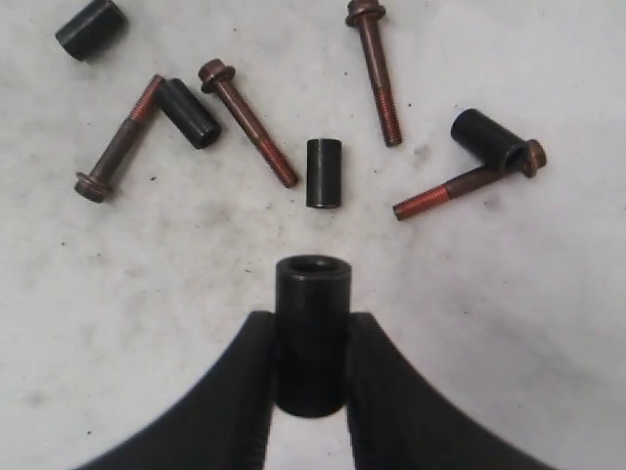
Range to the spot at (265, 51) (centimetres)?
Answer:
25.7 centimetres or so.
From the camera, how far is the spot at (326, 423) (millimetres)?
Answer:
It's about 247 millimetres away.
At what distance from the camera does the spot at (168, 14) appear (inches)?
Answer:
I'd estimate 10.3 inches.
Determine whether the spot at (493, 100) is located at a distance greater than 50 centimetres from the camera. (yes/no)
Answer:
No.
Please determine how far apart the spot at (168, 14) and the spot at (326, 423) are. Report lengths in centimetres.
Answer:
Somewhere around 23.2 centimetres.
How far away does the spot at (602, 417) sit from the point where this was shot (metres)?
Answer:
0.233 metres.
